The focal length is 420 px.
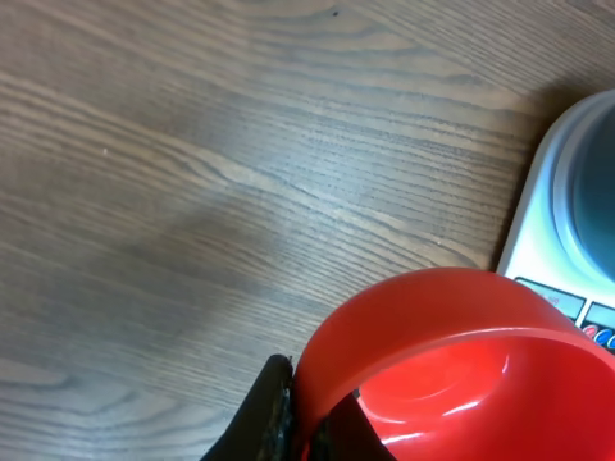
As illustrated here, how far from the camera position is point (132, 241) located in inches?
10.18

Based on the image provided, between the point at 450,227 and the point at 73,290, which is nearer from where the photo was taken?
the point at 73,290

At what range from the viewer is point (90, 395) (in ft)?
0.86

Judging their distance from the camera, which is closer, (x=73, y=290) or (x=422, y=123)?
(x=73, y=290)

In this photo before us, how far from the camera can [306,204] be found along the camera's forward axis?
0.28m

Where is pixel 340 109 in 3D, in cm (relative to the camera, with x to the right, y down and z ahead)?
(2.2, -8.1, 28.0)

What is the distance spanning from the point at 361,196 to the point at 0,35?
235 millimetres

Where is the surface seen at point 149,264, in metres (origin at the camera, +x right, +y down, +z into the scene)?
(-0.100, 0.021, 0.262)

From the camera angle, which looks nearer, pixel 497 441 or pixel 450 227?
pixel 497 441

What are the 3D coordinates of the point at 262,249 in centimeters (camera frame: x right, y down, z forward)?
(-3.0, 1.2, 27.7)

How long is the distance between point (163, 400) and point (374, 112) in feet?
0.78

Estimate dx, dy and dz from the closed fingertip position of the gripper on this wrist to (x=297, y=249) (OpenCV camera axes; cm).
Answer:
(-0.6, -2.1, 18.7)

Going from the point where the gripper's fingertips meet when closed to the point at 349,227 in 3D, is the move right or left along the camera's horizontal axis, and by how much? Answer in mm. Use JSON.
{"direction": "right", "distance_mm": 29}

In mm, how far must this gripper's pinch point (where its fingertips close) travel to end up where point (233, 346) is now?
195

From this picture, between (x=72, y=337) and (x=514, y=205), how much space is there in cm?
32.0

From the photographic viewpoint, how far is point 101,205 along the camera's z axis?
0.25 meters

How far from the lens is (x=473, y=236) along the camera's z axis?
0.31 meters

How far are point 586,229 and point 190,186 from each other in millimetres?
252

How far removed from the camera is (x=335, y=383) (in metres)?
0.07

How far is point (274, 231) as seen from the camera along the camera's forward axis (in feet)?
0.91

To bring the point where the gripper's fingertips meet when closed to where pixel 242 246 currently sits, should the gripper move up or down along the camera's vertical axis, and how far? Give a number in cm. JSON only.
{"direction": "up", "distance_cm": 2.3}

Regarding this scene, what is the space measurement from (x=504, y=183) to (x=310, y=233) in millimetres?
154

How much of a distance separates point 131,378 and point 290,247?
132mm

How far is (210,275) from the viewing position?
271mm

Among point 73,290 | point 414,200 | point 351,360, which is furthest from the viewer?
point 414,200

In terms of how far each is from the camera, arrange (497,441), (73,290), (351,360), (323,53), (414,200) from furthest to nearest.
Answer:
1. (414,200)
2. (323,53)
3. (73,290)
4. (497,441)
5. (351,360)

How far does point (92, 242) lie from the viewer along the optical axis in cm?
25.4
